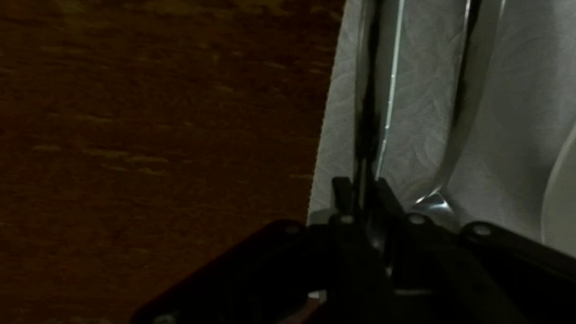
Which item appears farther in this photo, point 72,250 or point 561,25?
point 72,250

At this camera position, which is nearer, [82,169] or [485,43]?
[485,43]

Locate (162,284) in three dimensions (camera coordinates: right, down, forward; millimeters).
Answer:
(-77, 75, 237)

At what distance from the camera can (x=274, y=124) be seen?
0.18m

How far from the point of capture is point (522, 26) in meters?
0.16

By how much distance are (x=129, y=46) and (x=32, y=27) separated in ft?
0.12

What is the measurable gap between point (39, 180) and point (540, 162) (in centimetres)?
24.9

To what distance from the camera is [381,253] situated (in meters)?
0.14

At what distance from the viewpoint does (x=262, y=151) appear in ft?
0.63

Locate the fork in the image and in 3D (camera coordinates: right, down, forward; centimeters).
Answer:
[380, 87], at (3.3, -2.7, 14.0)

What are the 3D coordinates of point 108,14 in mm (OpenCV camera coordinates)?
(-72, -59, 156)

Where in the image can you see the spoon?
(476,76)

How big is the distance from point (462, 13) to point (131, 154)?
160 mm

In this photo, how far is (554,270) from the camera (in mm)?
101

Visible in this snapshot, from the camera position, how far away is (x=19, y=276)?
228 millimetres

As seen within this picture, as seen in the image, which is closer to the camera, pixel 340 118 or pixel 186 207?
pixel 340 118

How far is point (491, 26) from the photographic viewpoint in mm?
162

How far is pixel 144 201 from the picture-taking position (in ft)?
0.67

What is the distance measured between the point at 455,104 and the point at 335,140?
5.7cm
